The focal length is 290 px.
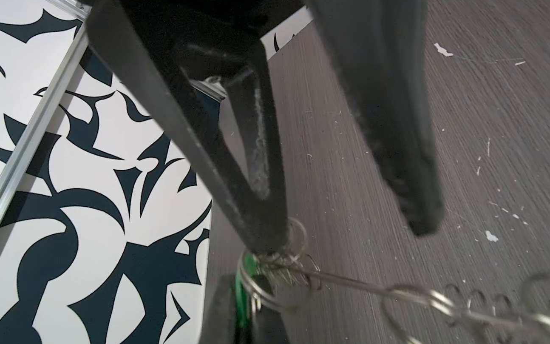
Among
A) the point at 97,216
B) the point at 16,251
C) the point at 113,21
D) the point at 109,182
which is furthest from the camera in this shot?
the point at 109,182

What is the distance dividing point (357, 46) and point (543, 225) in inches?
13.59

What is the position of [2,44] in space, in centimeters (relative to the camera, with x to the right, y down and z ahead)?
(-56.5, -24.4, 49.8)

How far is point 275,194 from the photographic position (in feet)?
0.297

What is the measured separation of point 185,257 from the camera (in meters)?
0.667

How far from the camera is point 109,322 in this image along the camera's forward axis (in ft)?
1.715

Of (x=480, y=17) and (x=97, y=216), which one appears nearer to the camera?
(x=480, y=17)

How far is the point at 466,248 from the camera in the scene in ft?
1.103

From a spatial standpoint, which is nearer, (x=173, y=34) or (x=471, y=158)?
(x=173, y=34)

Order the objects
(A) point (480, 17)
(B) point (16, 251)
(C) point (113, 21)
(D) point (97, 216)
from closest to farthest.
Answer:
(C) point (113, 21) < (A) point (480, 17) < (B) point (16, 251) < (D) point (97, 216)

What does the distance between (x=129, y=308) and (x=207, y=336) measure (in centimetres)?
58.7

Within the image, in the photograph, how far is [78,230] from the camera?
52.2 cm

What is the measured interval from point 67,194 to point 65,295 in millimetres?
168

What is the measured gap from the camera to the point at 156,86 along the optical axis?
69mm

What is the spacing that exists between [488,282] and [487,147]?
13.1cm

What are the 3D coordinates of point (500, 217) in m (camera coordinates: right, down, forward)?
(0.222, 0.039, 0.323)

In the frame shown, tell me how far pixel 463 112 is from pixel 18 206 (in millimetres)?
693

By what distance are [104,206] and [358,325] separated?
1.637ft

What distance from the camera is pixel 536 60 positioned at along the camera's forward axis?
0.334 metres

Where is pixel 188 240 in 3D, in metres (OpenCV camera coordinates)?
(-0.210, 0.149, 0.689)

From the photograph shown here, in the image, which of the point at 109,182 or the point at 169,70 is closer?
the point at 169,70

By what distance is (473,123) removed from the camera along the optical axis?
36.1cm

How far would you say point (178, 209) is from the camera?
69.4 centimetres
